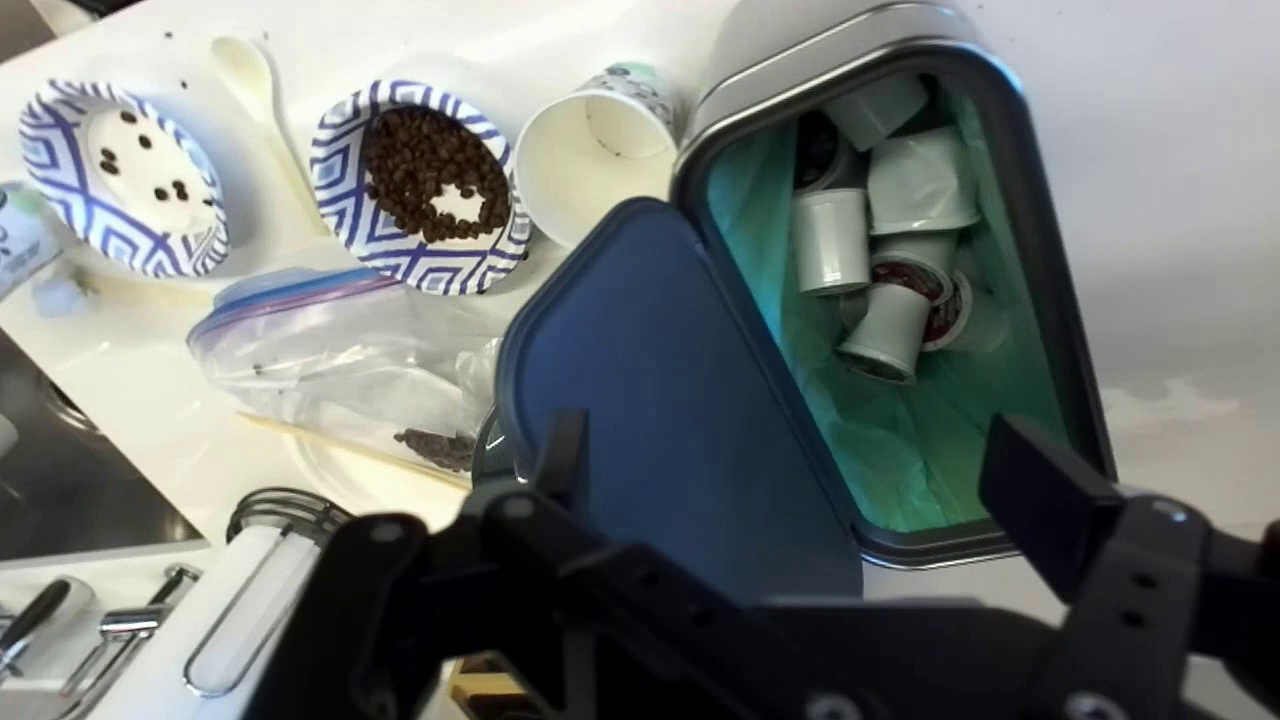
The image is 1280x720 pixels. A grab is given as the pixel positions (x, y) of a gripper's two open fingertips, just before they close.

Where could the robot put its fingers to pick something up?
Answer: [[189, 219], [233, 269]]

